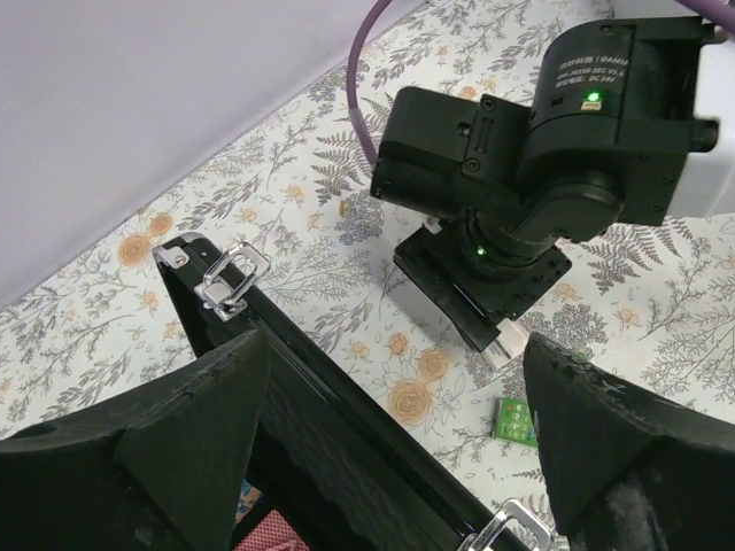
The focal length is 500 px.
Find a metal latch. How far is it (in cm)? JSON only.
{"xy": [219, 295], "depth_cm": 25.6}
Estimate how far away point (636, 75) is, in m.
0.20
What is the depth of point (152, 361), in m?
0.51
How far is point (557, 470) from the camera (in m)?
0.11
